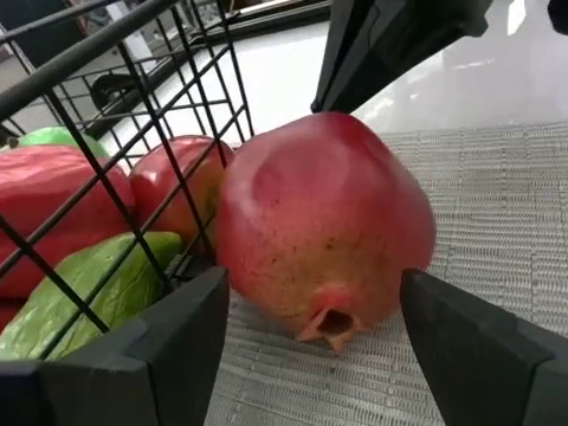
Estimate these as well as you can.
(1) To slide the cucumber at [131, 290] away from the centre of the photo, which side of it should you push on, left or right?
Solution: Right
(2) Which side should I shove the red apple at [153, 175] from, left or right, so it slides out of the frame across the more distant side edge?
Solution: Left
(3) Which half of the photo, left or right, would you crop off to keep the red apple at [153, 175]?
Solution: Right
